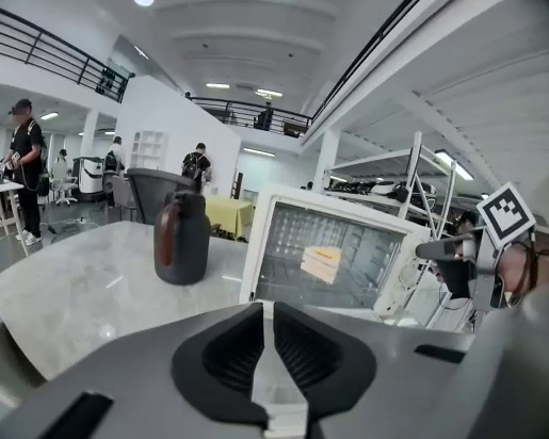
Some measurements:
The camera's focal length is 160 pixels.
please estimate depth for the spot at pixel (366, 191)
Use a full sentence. The z-distance from the camera to the spot at pixel (366, 191) is 1.73 metres.
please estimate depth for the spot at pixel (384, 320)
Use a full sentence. The z-distance from the camera to the spot at pixel (384, 320) is 0.35 metres.
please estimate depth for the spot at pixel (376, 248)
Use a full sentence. The z-distance from the camera to the spot at pixel (376, 248) is 0.40 metres.
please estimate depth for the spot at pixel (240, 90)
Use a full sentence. The z-distance from the camera to the spot at pixel (240, 90) is 5.61 metres.
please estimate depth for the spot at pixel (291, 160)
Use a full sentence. The z-distance from the camera to the spot at pixel (291, 160) is 5.39 metres.
